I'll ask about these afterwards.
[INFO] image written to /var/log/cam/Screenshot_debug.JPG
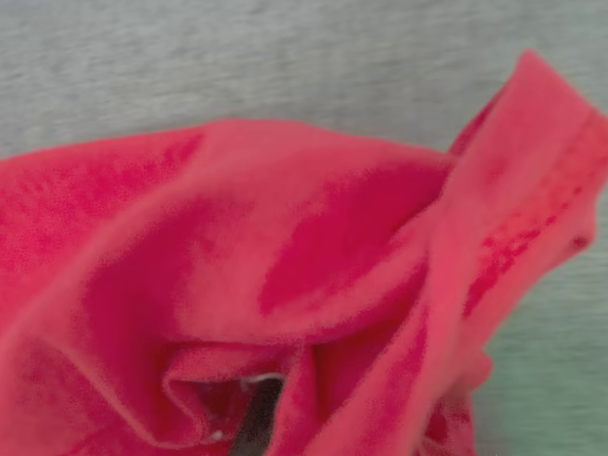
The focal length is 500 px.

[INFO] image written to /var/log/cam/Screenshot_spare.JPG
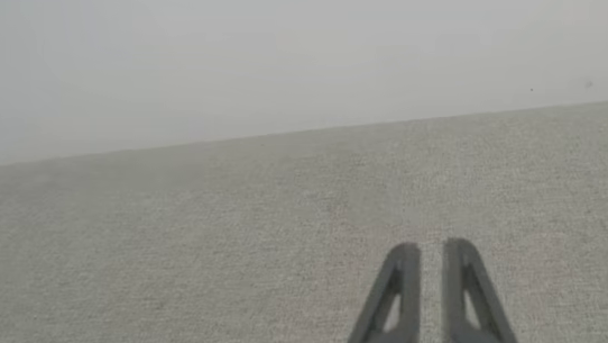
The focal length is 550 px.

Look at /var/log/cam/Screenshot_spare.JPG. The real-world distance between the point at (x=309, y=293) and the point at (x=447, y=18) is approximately 411 mm.
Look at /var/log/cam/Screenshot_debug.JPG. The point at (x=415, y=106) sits 137 mm from the camera.
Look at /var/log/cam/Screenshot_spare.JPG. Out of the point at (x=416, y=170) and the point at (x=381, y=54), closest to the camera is the point at (x=416, y=170).
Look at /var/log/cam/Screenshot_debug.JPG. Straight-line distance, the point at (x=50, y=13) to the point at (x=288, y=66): 80 mm.
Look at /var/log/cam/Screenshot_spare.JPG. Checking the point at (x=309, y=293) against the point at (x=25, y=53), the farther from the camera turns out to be the point at (x=25, y=53).
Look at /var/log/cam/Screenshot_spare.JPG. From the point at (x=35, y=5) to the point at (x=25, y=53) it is 64 mm.
